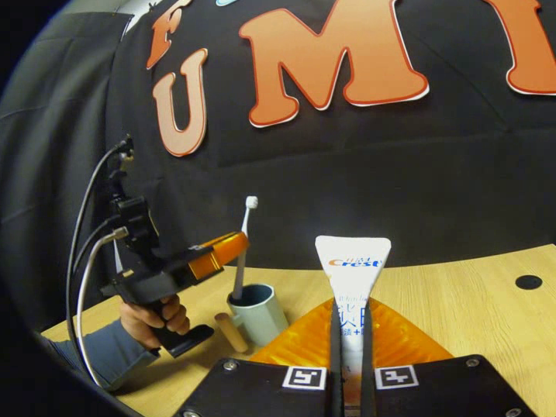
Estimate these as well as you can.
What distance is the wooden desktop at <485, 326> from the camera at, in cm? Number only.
19.9
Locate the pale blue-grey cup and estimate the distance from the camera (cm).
<258, 311>, 30.0 cm
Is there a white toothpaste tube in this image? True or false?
true
